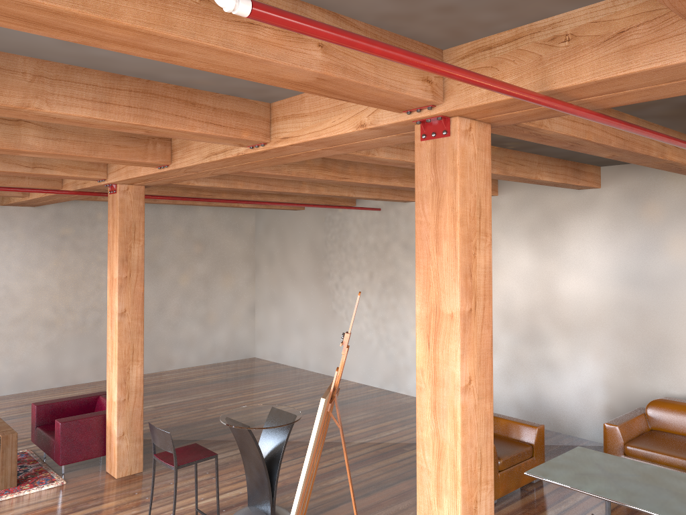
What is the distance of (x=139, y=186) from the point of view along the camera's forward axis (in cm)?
641

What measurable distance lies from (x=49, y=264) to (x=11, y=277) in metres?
0.62

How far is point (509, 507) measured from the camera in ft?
18.0

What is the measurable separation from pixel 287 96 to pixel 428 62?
6.54ft

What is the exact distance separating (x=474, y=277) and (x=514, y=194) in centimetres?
549

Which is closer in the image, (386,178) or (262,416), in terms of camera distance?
(262,416)

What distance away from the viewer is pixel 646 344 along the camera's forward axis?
690 centimetres

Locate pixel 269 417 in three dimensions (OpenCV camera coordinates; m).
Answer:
(-0.65, 1.65, 5.22)

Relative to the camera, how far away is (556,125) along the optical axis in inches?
144

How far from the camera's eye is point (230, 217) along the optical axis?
12.5 m

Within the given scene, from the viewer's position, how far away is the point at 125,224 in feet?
20.7

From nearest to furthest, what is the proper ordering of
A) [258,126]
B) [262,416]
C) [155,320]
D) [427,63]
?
[427,63]
[258,126]
[262,416]
[155,320]

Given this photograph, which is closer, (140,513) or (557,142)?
(557,142)

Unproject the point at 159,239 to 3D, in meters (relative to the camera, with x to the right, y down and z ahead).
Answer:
(-3.56, 0.19, 11.48)

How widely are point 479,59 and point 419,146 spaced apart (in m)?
0.58

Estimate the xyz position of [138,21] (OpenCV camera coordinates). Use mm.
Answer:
(-649, -660, 1883)

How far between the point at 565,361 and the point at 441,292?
533cm

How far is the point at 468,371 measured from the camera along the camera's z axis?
300 cm

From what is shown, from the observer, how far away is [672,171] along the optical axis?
18.5 ft

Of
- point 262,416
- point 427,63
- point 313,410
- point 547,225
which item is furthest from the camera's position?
point 313,410

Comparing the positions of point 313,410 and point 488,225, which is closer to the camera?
point 488,225

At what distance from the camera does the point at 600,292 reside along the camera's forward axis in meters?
7.30

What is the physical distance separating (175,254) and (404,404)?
5436 mm
